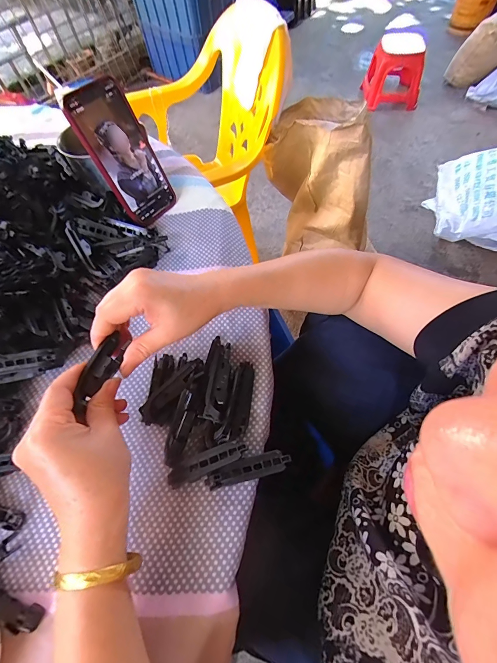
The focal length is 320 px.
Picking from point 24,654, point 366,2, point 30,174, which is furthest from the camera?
point 366,2

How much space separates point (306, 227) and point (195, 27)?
0.952m

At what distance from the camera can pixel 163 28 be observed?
133.1 cm

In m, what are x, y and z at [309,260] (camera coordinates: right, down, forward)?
(0.066, -0.077, 0.342)

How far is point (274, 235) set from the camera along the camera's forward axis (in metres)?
1.366

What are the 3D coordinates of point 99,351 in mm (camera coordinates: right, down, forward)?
(-128, 17, 271)

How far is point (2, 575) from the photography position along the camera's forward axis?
26.1 centimetres

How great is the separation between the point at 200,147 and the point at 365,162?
1.025 meters

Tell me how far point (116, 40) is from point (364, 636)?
7.072 feet

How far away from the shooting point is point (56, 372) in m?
0.350

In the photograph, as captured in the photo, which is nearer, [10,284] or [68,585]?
[68,585]

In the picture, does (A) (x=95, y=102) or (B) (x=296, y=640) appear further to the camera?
(A) (x=95, y=102)

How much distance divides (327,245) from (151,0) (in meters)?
1.226

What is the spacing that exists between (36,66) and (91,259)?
1.779 metres

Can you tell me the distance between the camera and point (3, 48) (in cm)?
140.5

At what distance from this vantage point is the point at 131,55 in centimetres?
151.4

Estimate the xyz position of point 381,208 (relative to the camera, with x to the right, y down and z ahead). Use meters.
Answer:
(0.613, -0.565, 1.451)

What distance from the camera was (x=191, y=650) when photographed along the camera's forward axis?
236mm

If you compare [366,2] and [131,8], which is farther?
[366,2]

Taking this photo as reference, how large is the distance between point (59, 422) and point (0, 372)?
148 millimetres

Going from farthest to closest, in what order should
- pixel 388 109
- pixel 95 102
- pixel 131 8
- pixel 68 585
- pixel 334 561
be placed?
pixel 388 109 → pixel 131 8 → pixel 95 102 → pixel 334 561 → pixel 68 585

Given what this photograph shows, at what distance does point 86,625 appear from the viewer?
0.196m

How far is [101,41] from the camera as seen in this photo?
1.494m
